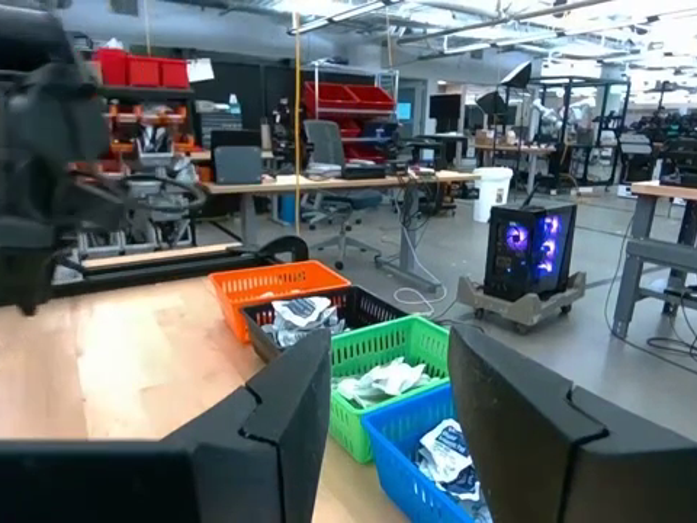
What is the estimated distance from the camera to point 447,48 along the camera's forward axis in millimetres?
4816

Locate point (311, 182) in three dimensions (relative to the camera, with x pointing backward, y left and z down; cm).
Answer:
(-232.5, 18.3, -39.0)

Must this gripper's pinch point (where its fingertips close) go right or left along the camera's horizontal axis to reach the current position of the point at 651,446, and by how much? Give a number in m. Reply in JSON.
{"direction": "right", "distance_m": 0.027}

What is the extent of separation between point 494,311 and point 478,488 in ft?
7.094

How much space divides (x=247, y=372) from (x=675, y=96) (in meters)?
5.655

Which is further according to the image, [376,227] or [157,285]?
[376,227]

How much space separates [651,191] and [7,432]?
2.170 metres

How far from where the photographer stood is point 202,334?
1.830 feet

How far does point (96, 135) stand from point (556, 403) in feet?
1.393

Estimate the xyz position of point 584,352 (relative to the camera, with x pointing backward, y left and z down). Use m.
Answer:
(-2.125, -1.065, 0.410)

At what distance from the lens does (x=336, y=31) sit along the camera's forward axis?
15.728ft

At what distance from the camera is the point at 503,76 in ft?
16.805

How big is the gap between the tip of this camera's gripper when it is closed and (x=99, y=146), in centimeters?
38.4

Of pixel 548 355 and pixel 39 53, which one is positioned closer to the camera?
pixel 39 53

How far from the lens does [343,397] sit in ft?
1.166

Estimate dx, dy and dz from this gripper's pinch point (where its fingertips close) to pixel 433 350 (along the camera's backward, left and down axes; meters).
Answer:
(-0.345, -0.072, 0.067)

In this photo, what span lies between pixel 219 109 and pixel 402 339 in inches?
155.16

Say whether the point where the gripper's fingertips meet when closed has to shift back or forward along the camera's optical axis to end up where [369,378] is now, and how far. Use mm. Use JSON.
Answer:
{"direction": "forward", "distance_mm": 300}

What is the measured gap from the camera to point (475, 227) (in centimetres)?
433.8

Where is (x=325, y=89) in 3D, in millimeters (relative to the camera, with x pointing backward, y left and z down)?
(-4117, 198, -1505)

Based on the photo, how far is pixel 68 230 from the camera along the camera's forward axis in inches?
15.94

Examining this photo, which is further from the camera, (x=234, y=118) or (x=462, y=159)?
(x=462, y=159)

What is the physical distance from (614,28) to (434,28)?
1.761 m

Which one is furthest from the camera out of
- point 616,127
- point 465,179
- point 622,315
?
point 616,127

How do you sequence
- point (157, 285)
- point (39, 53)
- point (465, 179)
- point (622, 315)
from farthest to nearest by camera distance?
point (465, 179) > point (622, 315) > point (157, 285) > point (39, 53)

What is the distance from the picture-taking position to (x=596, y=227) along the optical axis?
13.961 feet

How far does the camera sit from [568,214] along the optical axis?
239.9 centimetres
